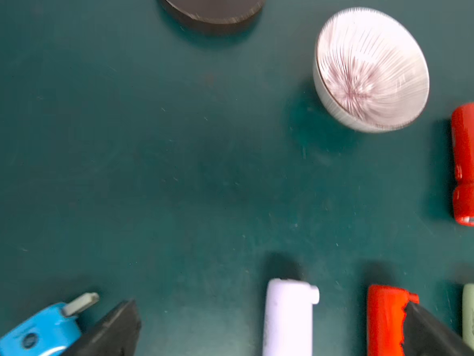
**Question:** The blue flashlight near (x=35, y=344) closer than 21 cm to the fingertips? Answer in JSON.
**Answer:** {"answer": true}

